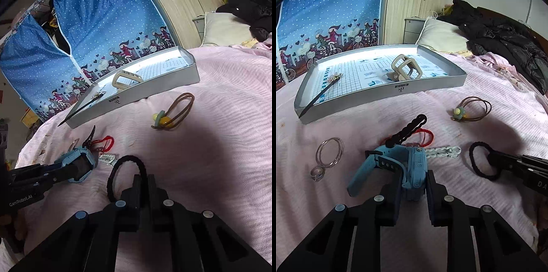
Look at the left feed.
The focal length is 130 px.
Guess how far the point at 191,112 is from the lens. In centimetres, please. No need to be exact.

14cm.

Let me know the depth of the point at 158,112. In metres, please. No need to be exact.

0.20m.

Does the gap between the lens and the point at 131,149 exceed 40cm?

No.

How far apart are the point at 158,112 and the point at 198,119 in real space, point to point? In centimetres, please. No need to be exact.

8cm.

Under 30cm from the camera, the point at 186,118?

Yes.

